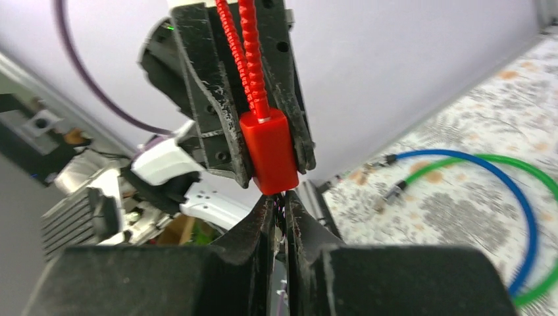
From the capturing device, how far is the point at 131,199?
31.20 inches

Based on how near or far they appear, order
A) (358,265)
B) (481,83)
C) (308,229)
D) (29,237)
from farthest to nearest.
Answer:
(29,237), (481,83), (308,229), (358,265)

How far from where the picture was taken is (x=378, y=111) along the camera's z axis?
0.780 meters

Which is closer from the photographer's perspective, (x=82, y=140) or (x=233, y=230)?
(x=233, y=230)

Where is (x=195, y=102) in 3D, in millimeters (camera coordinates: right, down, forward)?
(-53, -36, 176)

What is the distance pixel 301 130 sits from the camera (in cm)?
11.8

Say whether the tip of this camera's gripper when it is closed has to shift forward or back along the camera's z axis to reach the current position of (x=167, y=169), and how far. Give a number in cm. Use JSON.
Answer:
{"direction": "forward", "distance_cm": 27.7}

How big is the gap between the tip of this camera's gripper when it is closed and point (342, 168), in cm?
73.5

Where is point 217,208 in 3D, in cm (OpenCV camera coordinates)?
(-11.6, 8.5, 51.5)

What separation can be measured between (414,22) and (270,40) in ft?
2.163

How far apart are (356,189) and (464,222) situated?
0.833ft

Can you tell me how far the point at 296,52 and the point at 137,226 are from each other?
1.146m

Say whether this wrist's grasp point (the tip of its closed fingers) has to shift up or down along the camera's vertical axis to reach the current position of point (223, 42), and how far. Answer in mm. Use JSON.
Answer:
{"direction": "up", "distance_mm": 93}

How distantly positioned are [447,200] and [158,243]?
34.26 inches

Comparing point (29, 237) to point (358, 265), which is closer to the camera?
point (358, 265)

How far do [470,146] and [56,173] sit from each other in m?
0.876

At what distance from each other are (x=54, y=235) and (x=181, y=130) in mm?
683

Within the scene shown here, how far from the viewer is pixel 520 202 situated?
17.59 inches

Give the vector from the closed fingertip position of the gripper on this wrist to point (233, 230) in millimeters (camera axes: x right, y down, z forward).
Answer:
(-15, 4, -57)

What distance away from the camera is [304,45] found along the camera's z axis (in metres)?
0.668

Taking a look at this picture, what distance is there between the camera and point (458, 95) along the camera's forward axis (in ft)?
2.301

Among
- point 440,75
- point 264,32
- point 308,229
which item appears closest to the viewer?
point 308,229

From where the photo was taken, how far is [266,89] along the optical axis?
14.2 cm

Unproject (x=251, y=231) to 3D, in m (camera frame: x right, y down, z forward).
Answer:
(-0.010, 0.022, 0.091)

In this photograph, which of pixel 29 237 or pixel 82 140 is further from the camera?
pixel 29 237

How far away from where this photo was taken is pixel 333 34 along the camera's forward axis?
0.662m

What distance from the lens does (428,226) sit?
52.5 cm
